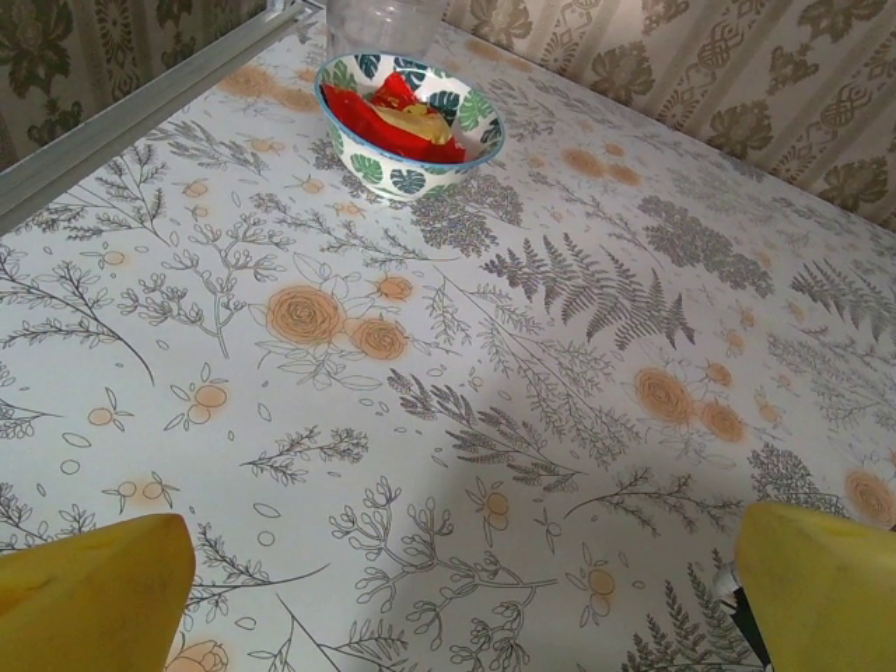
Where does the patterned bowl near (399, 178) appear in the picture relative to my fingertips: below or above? Above
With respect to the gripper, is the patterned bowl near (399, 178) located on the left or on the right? Left
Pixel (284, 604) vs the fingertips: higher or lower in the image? Lower
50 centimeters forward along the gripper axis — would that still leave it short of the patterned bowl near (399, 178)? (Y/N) N
